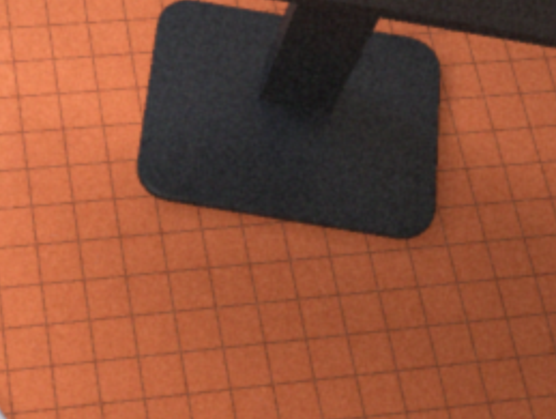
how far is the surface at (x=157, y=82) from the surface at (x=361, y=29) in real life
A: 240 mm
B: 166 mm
B
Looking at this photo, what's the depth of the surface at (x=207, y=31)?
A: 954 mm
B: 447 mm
A
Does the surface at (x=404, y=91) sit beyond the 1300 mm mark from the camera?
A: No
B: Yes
A
